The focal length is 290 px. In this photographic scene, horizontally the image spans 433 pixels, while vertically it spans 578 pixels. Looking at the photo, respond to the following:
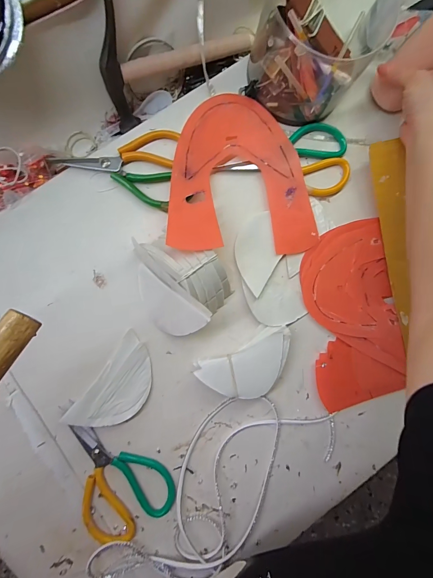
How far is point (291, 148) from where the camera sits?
0.41 metres

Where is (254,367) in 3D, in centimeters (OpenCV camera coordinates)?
(5.0, 10.3, 38.0)

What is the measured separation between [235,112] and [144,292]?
0.28 m

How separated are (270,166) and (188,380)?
0.32m

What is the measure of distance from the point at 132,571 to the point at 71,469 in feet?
0.54

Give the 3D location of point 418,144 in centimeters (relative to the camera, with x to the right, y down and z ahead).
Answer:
(23.9, -17.0, 34.2)

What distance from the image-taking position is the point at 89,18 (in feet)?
1.18

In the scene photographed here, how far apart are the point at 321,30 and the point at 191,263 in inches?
13.13

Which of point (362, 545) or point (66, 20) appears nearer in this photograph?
point (362, 545)

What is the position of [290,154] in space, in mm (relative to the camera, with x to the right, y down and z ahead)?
(104, -189, 409)

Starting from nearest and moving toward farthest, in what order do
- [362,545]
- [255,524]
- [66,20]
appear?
[362,545], [66,20], [255,524]

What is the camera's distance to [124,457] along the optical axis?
0.39 meters

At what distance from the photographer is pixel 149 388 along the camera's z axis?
0.39m

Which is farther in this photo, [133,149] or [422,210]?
[133,149]

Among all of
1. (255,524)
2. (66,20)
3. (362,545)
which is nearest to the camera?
(362,545)

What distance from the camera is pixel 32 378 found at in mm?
382

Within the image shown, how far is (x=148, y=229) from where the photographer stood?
402mm

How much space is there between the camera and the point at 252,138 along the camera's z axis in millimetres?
407

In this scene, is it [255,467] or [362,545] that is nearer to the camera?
[362,545]

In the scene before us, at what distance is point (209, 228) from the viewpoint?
354mm

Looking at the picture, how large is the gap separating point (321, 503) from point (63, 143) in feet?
2.09

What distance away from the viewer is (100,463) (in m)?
0.38

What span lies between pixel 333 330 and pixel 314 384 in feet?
0.27
